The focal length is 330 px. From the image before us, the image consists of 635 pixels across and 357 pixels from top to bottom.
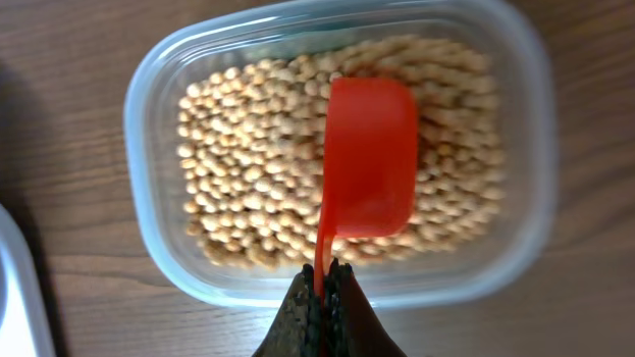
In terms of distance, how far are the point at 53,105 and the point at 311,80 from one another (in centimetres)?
18.8

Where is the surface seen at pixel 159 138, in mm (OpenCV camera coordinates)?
(-67, -17, 140)

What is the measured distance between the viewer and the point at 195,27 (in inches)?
4.84

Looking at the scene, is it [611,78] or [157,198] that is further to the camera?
[611,78]

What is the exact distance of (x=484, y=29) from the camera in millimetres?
121

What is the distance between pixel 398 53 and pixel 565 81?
10.8 cm

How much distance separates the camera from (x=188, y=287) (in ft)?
0.450

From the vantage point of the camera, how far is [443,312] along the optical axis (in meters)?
0.199

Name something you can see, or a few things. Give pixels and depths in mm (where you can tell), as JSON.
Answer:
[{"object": "clear rounded-rectangular plastic tub", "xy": [154, 88]}, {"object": "red plastic measuring scoop", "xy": [368, 149]}, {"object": "tiny round tan-yellow beans", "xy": [246, 170], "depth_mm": 150}]

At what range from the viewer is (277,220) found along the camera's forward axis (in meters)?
0.147

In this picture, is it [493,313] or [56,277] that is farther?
[56,277]

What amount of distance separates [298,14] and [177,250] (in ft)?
0.351

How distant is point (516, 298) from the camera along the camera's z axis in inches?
7.60

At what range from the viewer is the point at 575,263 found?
18.7cm

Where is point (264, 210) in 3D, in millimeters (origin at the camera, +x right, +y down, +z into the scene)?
(-24, 14, 148)

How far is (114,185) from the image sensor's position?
0.709 feet

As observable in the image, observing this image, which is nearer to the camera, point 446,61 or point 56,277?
point 446,61

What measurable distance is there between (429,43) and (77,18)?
21.5cm
